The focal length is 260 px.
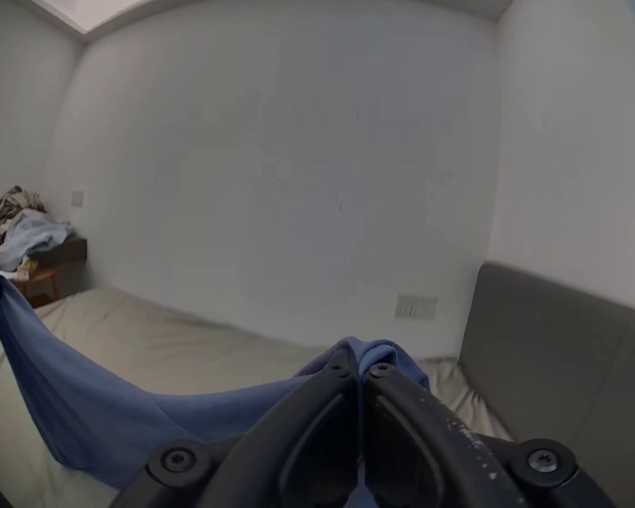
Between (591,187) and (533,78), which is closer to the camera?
(591,187)

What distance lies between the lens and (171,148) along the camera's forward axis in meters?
1.15

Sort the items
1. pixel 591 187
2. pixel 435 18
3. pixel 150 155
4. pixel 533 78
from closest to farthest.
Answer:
pixel 591 187 < pixel 533 78 < pixel 435 18 < pixel 150 155

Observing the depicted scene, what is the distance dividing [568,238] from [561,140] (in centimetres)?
31.3

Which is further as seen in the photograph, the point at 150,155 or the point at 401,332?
the point at 150,155

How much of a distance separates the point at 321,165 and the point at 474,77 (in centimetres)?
84.0

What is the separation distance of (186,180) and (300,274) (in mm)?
717

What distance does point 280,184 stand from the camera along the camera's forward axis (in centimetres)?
107.3

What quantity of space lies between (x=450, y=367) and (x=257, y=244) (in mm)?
987

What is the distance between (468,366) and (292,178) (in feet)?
3.50

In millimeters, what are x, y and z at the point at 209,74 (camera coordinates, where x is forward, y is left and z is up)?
(1075, 597, 889)

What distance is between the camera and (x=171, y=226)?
1.19 metres

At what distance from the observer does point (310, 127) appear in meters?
1.02

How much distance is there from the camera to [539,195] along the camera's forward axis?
24.38 inches

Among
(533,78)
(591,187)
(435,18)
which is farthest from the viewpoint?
(435,18)

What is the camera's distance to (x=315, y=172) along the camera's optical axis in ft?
3.42

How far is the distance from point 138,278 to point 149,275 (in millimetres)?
101

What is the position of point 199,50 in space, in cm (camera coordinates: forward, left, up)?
(107.3, 71.6, 108.5)

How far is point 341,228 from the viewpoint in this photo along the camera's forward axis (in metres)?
1.05

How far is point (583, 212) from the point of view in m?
0.42

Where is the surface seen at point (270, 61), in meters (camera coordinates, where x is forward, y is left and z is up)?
(1.018, 0.265, 0.903)

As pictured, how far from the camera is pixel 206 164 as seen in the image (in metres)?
1.12
